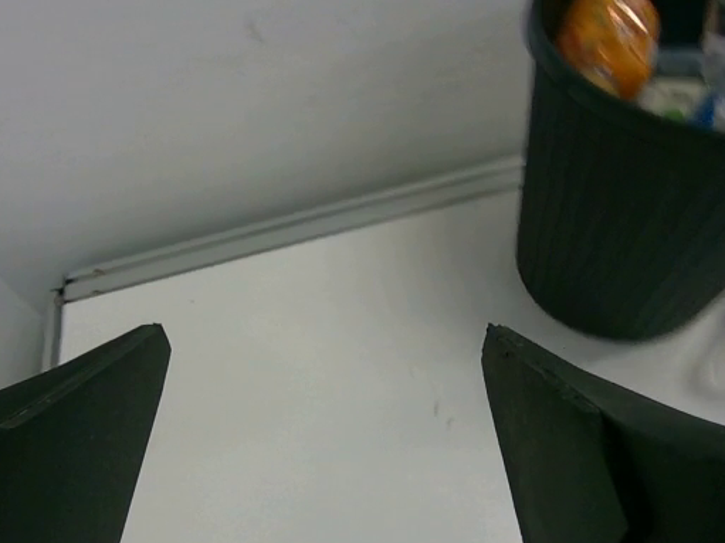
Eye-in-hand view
depth at the spot at 534,211 (mm) ... 474
distance the spot at 217,345 to the spot at 494,509 (mm) ... 293
depth to the spot at 372,435 (mm) ... 482
estimated depth of the spot at 510,24 (mm) ... 540
the spot at 217,345 depth value (mm) ... 546
estimated 3D distance, the spot at 661,228 to the spot at 372,435 (mm) ... 278
